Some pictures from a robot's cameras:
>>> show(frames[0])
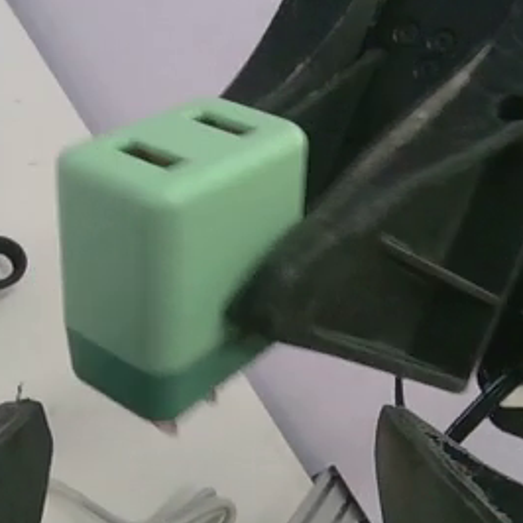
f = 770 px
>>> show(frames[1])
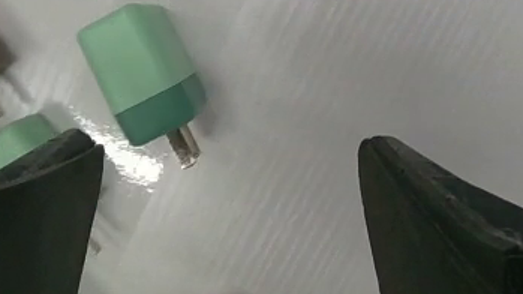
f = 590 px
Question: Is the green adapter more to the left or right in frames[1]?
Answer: left

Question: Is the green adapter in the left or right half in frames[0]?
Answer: left

